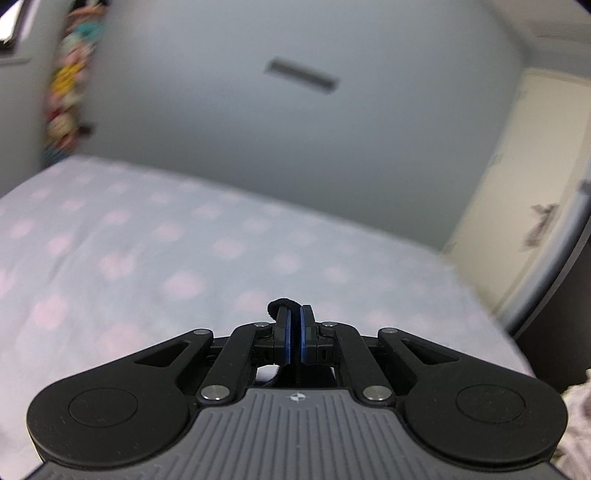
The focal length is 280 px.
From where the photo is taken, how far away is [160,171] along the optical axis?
1554 mm

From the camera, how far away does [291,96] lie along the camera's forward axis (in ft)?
4.747

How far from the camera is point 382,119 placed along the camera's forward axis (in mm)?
1560

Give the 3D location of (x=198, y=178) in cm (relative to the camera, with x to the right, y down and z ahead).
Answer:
(-61.0, -42.5, 160.3)

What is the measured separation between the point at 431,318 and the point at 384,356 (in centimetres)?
72.1

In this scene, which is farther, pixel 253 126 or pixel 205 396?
pixel 253 126

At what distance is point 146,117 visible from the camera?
1374mm

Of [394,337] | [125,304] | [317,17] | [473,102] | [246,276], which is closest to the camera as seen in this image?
[394,337]

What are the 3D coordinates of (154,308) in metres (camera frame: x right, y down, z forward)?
(-0.241, 0.103, 0.415)

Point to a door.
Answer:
[536, 207]

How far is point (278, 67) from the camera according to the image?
134.9 cm

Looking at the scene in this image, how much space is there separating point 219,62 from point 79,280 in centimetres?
144.6

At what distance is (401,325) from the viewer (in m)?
0.623

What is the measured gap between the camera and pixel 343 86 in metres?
1.442

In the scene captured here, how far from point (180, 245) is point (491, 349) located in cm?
92.5

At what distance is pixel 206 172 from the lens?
1.589 meters

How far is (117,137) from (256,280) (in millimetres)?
1554

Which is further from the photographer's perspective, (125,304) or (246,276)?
(246,276)
